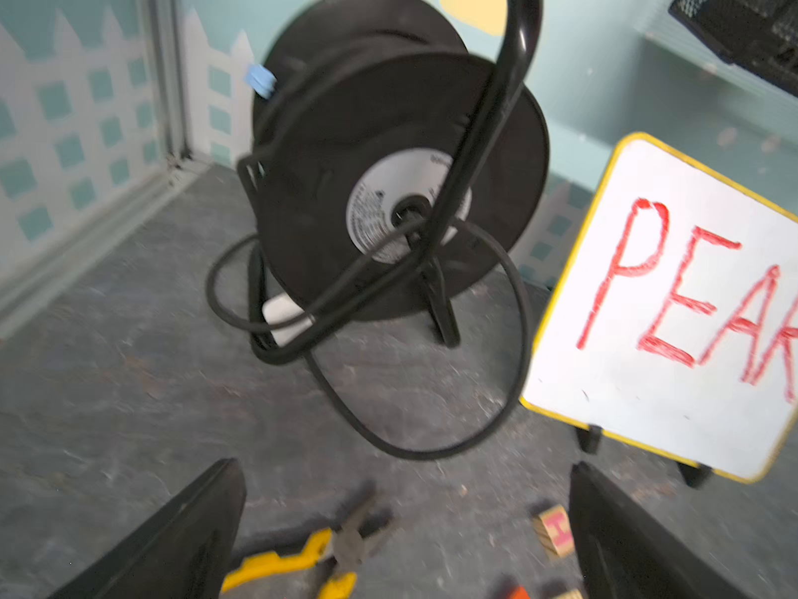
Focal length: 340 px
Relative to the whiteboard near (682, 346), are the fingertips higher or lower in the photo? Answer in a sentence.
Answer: In the photo, the fingertips appear lower than the whiteboard near (682, 346).
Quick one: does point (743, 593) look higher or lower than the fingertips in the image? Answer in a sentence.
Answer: In the image, point (743, 593) appears lower than the fingertips.
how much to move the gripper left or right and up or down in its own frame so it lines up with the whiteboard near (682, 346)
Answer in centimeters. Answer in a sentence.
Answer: It's 30.3 centimetres to the right and 12.4 centimetres down in the gripper's frame.
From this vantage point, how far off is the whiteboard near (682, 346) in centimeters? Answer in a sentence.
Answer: The depth is 36.1 centimetres.
